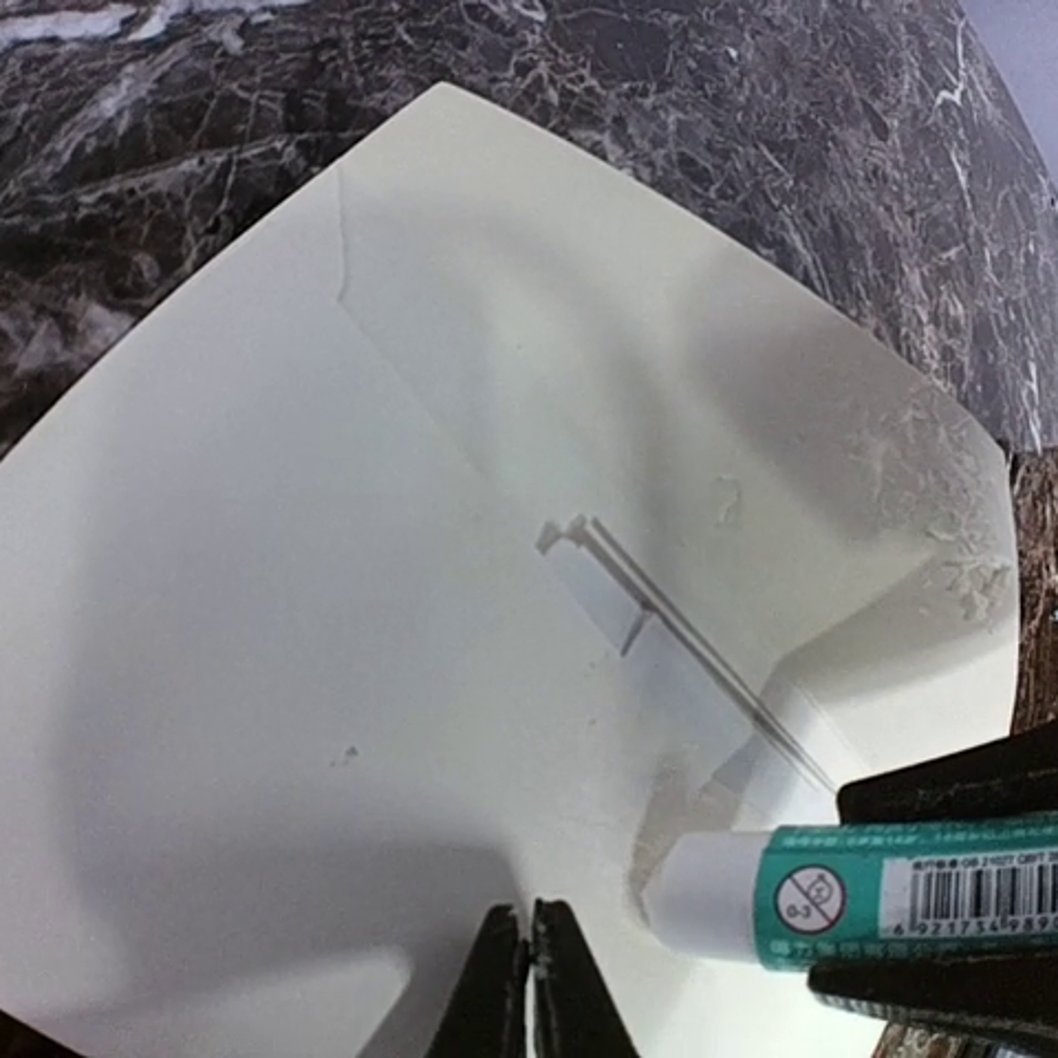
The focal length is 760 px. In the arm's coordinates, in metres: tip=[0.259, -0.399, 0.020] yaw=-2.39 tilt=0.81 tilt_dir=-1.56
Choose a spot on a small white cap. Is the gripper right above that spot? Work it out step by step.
Small white cap: pixel (699, 893)
Where the gripper would land: (510, 923)
Error right in the picture ≈ 0.024 m
Error up in the picture ≈ 0.002 m
Picture right, in the arm's axes = (cos(yaw), sin(yaw)) = (cos(-2.39), sin(-2.39)) = (-0.731, -0.683)
Picture up, in the arm's axes = (-sin(yaw), cos(yaw)) = (0.683, -0.731)
Move = error right × picture right + error up × picture up = 0.024 × (-0.731, -0.683) + 0.002 × (0.683, -0.731) = (-0.016, -0.018) m
Goal = tip + move = (0.259, -0.399) + (-0.016, -0.018) = (0.243, -0.417) m
Distance to move = √((-0.016)² + (-0.018)²) = 0.024 m
Lined up (within 0.02 m)? 0.024 ≥ 0.02, so no
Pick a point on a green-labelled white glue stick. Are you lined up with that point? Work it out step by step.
Green-labelled white glue stick: pixel (787, 898)
Where the gripper would land: (510, 923)
Error right in the picture ≈ 0.027 m
Error up in the picture ≈ 0.004 m
Picture right, in the arm's axes = (cos(yaw), sin(yaw)) = (cos(-2.39), sin(-2.39)) = (-0.731, -0.683)
Picture up, in the arm's axes = (-sin(yaw), cos(yaw)) = (0.683, -0.731)
Move = error right × picture right + error up × picture up = 0.027 × (-0.731, -0.683) + 0.004 × (0.683, -0.731) = (-0.017, -0.021) m
Goal = tip + move = (0.259, -0.399) + (-0.017, -0.021) = (0.242, -0.420) m
Distance to move = √((-0.017)² + (-0.021)²) = 0.027 m
Lined up (within 0.02 m)? 0.027 ≥ 0.02, so no
